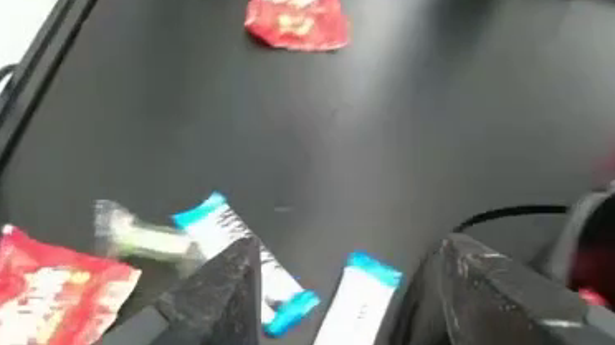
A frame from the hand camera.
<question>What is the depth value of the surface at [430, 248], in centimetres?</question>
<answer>approximately 36.0 cm</answer>
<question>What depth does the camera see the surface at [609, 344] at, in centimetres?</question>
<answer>approximately 6.4 cm</answer>
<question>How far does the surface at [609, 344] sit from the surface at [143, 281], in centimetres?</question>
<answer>approximately 27.4 cm</answer>
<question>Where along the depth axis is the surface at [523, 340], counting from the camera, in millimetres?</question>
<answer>approximately 75 mm</answer>
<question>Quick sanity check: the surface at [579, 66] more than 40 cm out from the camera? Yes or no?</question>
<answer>yes</answer>
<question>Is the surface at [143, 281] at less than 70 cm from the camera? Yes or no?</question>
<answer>yes</answer>
